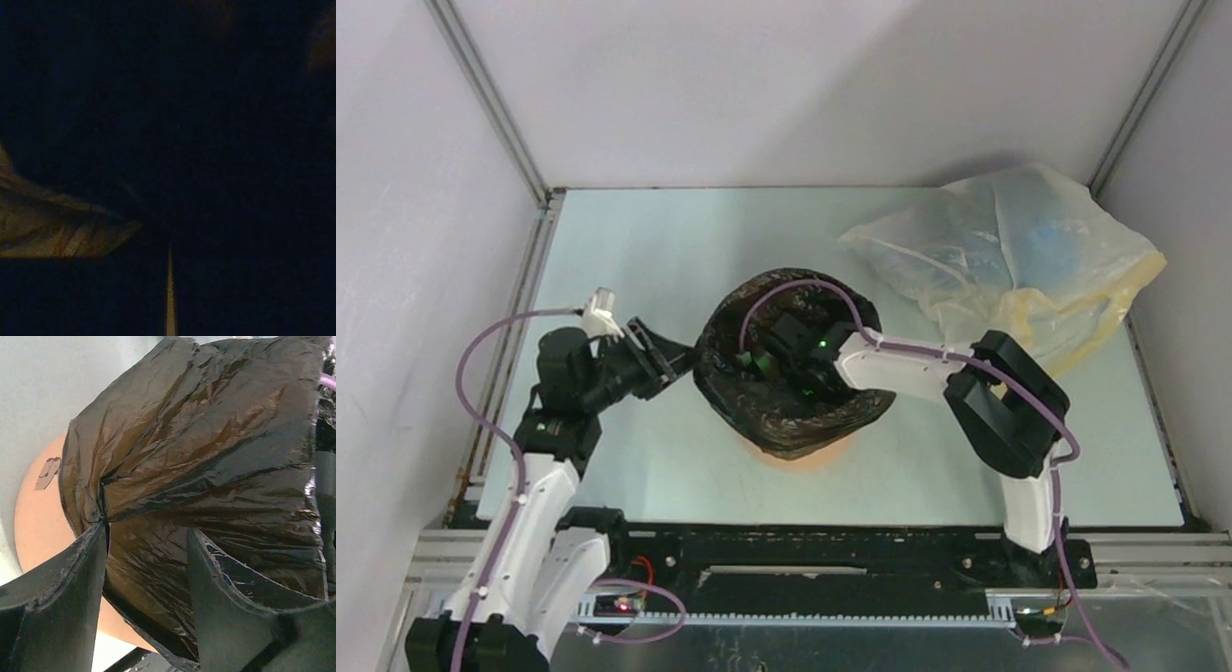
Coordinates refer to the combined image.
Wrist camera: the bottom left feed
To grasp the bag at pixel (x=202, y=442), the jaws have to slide right.
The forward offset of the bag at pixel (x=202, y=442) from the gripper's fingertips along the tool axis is 2.8 cm.
